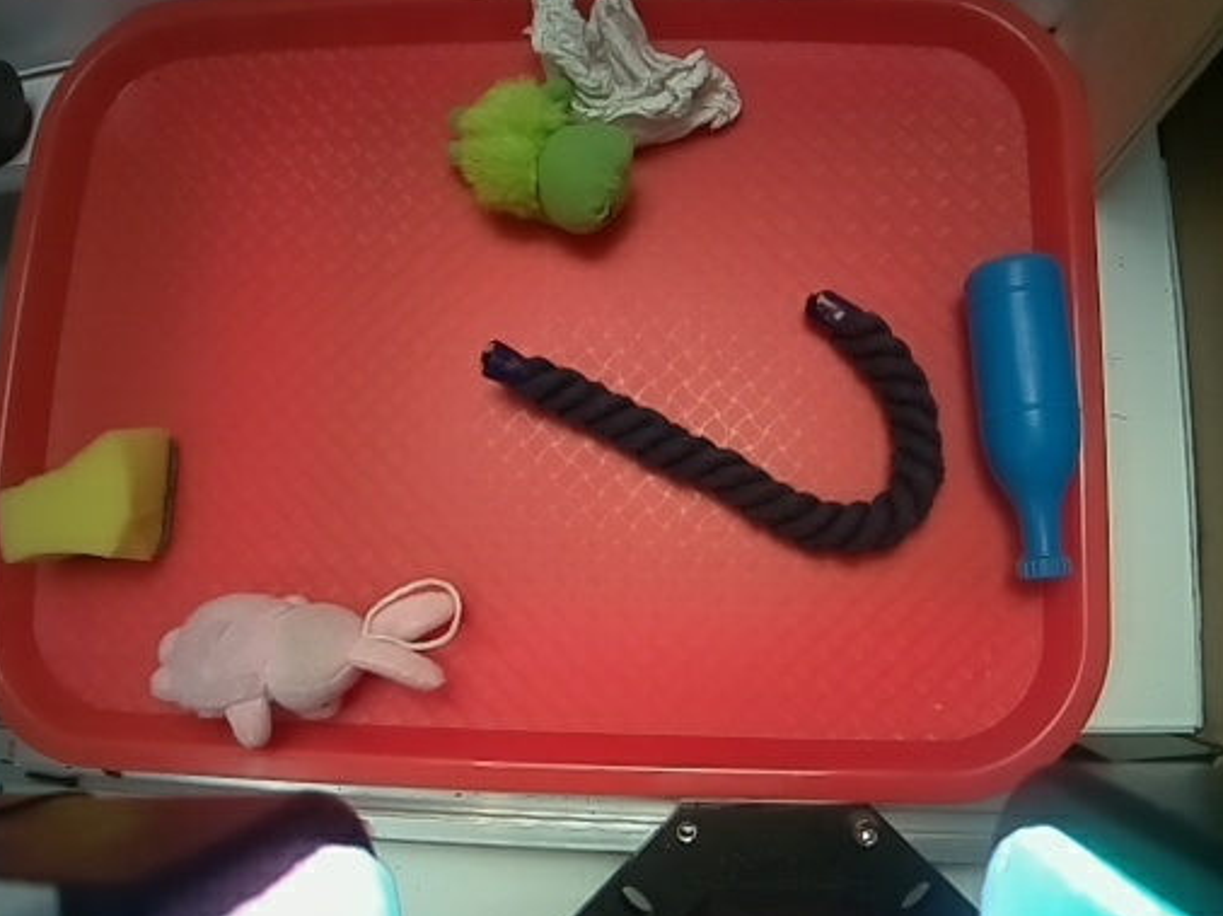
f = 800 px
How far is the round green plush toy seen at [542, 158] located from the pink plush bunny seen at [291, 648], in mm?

It comes to 189 mm.

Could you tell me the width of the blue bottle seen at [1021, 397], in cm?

About 3.3 cm.

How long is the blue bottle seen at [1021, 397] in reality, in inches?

around 4.5 in

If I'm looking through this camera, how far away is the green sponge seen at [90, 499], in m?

The depth is 0.271 m.

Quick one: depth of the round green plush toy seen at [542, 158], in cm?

It's about 27.5 cm away.

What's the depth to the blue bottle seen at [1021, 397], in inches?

About 10.6 in.

